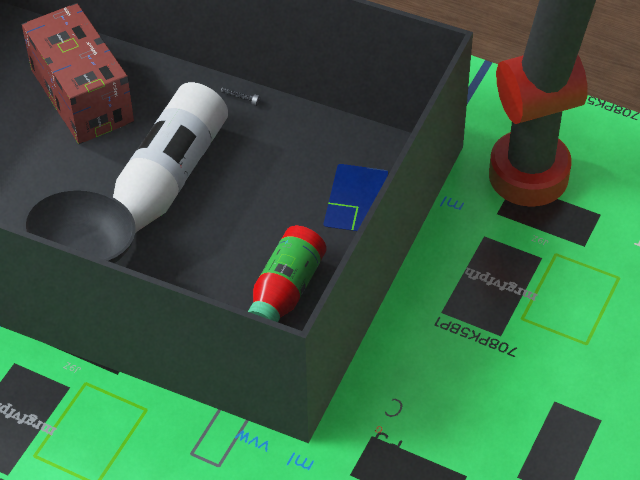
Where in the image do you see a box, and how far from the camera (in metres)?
(78, 73), 1.709 metres

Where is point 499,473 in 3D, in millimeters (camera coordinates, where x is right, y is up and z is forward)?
(164, -213, 1493)

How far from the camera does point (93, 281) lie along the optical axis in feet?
4.791

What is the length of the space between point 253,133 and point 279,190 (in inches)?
3.35

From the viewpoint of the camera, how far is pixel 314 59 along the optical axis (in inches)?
68.01

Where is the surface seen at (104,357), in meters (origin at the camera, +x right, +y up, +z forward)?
(-0.205, -0.112, 1.558)

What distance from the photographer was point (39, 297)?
1.524m

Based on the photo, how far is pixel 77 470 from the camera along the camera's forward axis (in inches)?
59.04

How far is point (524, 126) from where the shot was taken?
162.1 cm

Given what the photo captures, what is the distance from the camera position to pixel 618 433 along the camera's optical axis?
1518 millimetres

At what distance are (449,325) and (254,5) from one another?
39.6cm

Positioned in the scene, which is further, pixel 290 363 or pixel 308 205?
pixel 308 205

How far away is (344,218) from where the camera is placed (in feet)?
5.500

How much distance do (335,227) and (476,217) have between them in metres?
0.146

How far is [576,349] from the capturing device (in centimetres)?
157.7

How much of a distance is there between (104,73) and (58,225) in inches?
7.61

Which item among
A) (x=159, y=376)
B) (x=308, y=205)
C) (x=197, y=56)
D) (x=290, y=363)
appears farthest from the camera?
(x=197, y=56)

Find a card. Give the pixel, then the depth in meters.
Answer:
(352, 195), 1.695 meters

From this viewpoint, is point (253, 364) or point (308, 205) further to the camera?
point (308, 205)
